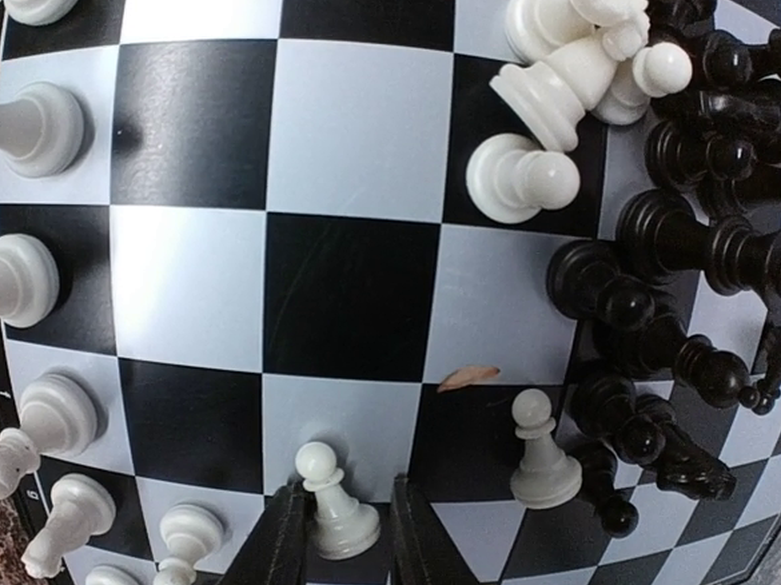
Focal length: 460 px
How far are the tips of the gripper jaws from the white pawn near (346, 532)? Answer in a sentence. The gap from the gripper tips to the white pawn near (346, 532) is around 0.9 cm.
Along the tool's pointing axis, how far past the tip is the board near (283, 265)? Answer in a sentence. To be level with the board near (283, 265), the gripper must still advance 1.3 cm.
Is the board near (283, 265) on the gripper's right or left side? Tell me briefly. The board near (283, 265) lies to the gripper's left.
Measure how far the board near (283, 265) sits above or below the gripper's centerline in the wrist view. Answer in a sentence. The TCP, moving up or down in the tool frame to center on the board near (283, 265), needs to go 5.3 cm up.
